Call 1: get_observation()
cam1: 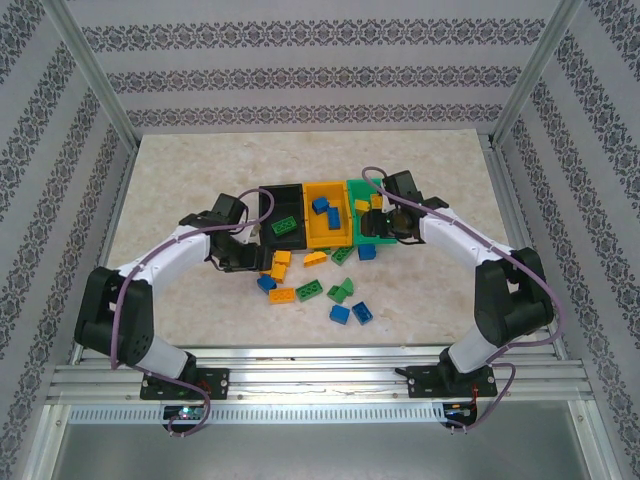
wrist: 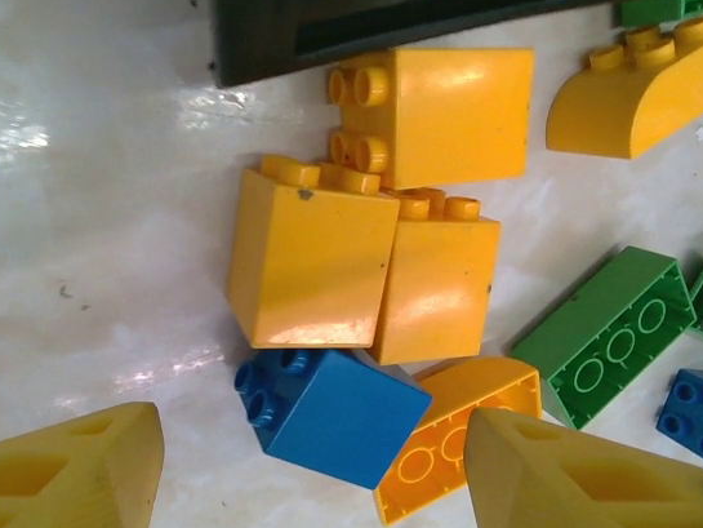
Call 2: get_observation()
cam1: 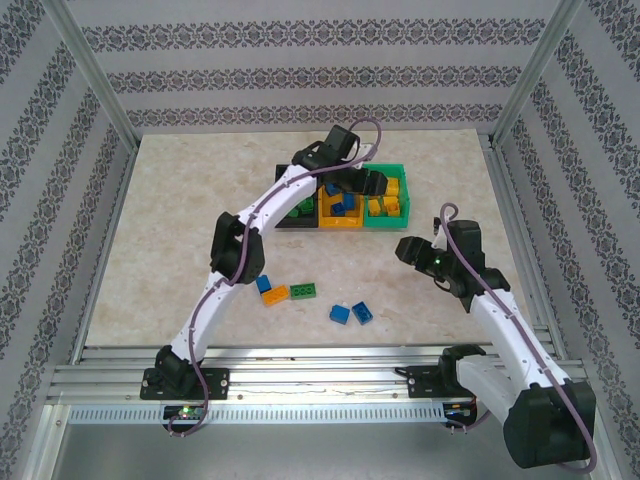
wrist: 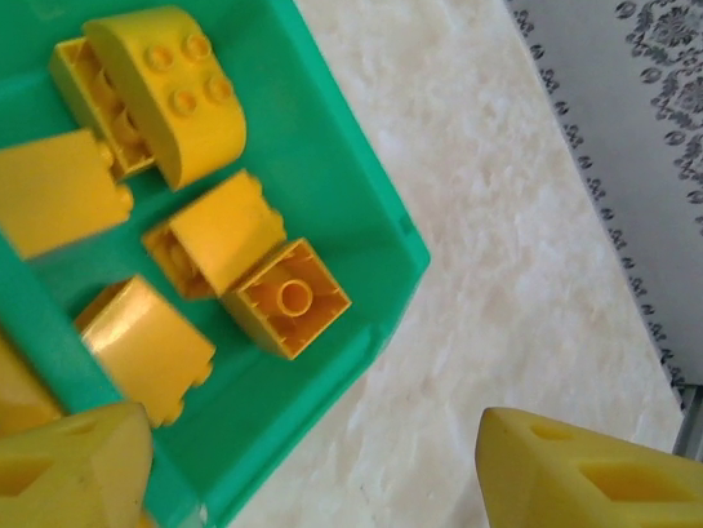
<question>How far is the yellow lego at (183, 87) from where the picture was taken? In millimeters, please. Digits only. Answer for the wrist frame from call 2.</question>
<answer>171</answer>
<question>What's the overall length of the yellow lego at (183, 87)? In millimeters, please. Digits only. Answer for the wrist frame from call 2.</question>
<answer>58</answer>
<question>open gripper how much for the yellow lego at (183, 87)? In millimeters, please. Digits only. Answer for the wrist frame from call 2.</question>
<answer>36</answer>
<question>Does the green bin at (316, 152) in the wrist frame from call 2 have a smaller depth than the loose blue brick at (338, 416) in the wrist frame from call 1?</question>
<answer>No.</answer>
